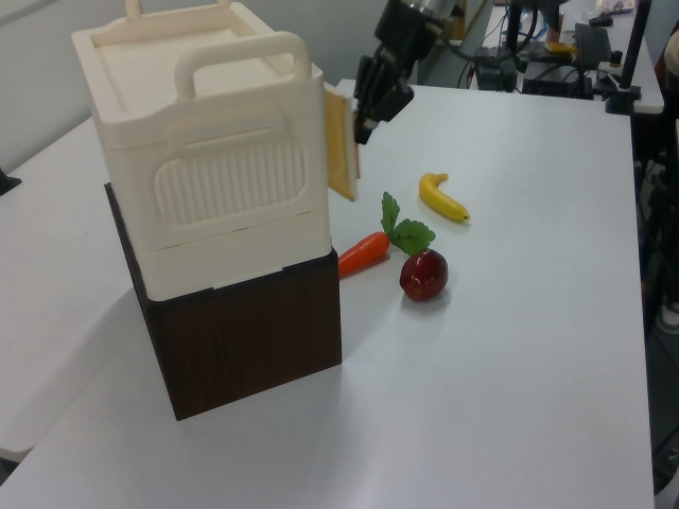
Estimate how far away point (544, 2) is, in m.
0.674
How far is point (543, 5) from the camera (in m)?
0.679
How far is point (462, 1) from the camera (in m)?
0.764
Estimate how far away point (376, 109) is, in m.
0.805
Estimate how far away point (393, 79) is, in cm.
79.0
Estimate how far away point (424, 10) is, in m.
0.758
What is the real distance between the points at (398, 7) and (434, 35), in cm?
5.4
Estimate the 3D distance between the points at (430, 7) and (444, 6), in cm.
1.7
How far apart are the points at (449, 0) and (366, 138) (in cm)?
19.5
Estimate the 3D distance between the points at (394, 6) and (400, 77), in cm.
8.2
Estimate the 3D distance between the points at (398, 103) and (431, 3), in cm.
11.9
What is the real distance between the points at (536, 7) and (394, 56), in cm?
18.1
